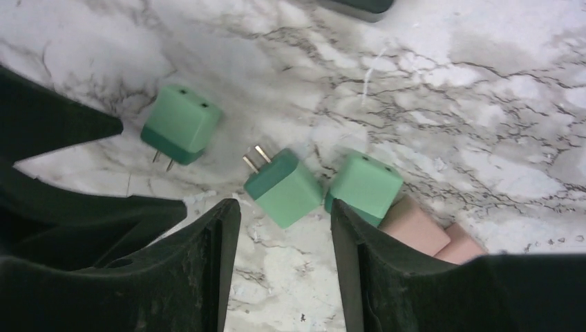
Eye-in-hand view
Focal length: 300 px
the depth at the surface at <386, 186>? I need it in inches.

Approximately 8.0 inches.

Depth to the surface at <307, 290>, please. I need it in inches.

It's roughly 10.6 inches from the lens.

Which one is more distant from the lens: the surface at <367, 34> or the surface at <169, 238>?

Looks like the surface at <367, 34>.

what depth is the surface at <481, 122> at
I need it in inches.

Roughly 8.1 inches.

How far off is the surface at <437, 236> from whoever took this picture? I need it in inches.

Around 8.3 inches.

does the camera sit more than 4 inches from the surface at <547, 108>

Yes

